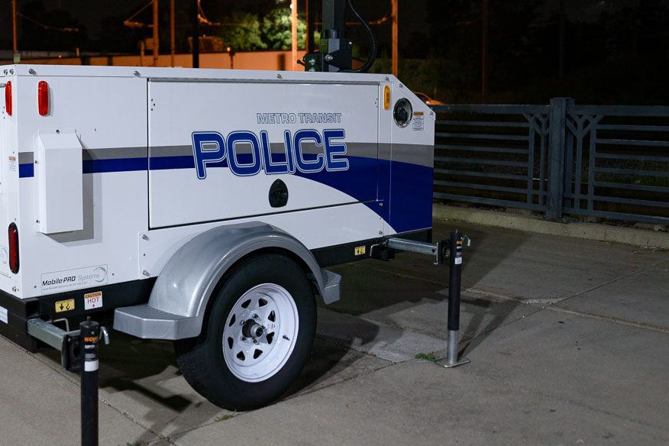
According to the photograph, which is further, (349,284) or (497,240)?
(497,240)

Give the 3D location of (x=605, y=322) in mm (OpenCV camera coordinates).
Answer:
(2187, 802, 6930)

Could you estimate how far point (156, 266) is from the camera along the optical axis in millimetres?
4632

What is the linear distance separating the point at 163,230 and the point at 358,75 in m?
1.88

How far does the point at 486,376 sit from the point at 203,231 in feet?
7.14

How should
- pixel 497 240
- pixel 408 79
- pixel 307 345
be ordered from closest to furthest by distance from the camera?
pixel 307 345
pixel 497 240
pixel 408 79

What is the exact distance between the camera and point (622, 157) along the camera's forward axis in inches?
395

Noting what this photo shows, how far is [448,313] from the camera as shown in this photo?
19.3 ft

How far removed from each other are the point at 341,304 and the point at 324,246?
1878 mm

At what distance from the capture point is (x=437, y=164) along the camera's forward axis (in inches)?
572

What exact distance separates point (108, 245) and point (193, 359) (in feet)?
2.60

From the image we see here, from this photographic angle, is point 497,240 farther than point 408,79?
No

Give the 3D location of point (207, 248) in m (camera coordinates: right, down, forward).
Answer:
(-0.72, 0.14, 4.60)

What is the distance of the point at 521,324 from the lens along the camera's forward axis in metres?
6.83

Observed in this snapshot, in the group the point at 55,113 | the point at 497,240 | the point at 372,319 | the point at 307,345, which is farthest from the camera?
the point at 497,240

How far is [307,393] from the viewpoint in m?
5.20

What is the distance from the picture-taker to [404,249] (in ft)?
19.8

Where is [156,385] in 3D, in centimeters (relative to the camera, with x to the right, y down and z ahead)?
(-116, 105, 530)

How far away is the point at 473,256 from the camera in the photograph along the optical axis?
31.2ft

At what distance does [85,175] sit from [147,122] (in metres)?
0.47

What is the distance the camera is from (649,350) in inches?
246

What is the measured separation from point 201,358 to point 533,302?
390cm

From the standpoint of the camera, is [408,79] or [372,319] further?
[408,79]
